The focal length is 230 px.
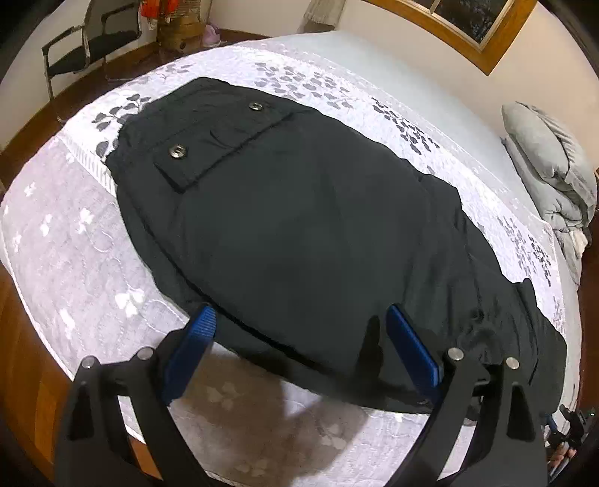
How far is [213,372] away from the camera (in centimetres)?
12.9

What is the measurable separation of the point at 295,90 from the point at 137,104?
25.5 centimetres

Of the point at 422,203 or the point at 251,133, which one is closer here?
the point at 251,133

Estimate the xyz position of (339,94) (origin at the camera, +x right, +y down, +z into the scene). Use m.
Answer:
(0.075, -0.293, 0.368)

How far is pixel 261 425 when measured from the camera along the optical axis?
121 millimetres

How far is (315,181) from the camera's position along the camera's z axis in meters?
0.164

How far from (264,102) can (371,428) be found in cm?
30.8

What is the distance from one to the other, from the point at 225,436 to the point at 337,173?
0.214 metres

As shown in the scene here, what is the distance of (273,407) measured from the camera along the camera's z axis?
0.130m

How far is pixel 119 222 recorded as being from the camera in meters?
0.147

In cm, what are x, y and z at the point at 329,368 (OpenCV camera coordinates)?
(1.7, 7.3, 12.4)

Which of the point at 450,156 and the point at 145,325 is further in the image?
the point at 450,156

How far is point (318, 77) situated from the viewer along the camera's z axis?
391 mm

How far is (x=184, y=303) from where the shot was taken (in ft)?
0.418

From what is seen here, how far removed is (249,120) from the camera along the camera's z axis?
171mm

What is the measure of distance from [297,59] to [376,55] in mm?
685

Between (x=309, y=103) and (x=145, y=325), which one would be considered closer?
(x=145, y=325)

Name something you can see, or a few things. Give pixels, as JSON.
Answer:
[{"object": "white-and-grey patterned quilt", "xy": [75, 239]}, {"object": "grey folded duvet", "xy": [550, 164]}, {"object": "black chair", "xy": [93, 45]}, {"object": "basket", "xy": [183, 30]}]
